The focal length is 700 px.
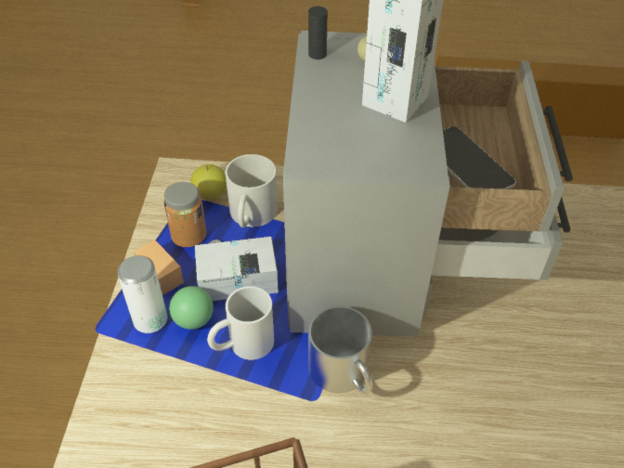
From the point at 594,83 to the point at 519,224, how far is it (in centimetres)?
176.9

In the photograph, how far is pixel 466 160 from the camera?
103.1 cm

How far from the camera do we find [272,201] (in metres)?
1.244

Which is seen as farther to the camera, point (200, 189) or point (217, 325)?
point (200, 189)

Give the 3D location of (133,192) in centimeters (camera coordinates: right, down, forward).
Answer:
(-61.2, -14.2, 242.4)

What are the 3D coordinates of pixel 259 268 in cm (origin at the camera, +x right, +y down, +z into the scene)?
(-8.4, 5.6, 112.2)

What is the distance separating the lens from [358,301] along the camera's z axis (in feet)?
3.421

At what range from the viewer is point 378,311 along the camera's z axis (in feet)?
3.477

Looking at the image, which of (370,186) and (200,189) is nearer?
(370,186)

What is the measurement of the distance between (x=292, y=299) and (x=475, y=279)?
34.1 centimetres

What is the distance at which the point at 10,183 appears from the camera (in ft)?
8.038

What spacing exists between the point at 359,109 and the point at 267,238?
30.6 cm

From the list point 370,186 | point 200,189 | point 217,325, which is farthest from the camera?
point 200,189

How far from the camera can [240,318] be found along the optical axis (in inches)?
43.15

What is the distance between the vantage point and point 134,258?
3.405 feet

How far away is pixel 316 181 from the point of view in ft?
2.832

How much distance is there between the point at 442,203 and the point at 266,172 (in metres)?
0.465

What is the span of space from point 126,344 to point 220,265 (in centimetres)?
18.8

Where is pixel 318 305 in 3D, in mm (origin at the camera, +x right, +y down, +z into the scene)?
(9, 107, 1054)

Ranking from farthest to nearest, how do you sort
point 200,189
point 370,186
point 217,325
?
point 200,189 → point 217,325 → point 370,186

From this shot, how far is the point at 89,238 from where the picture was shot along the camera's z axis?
7.492ft

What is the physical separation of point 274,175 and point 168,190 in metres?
0.181
